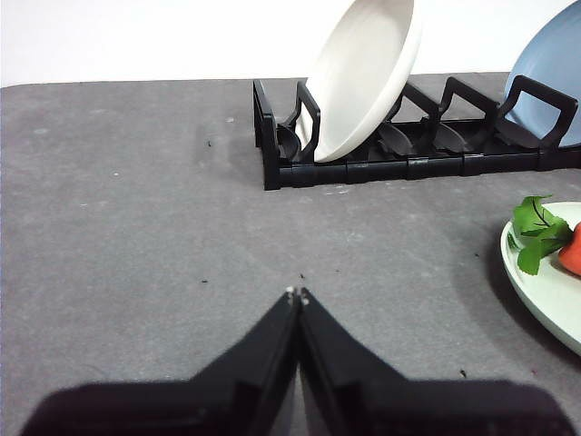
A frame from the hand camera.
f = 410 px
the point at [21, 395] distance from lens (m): 0.229
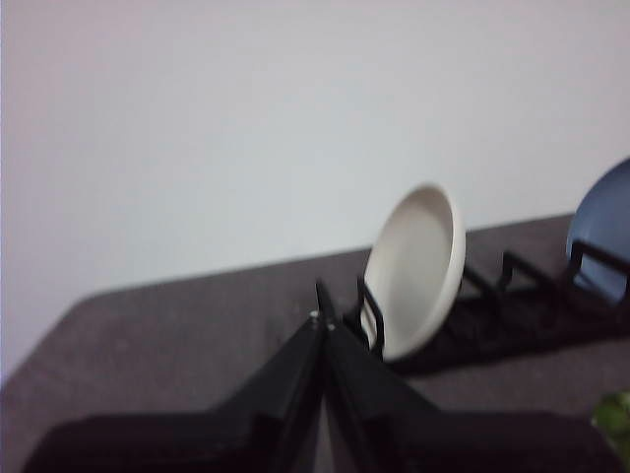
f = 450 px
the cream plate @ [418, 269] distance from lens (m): 0.502
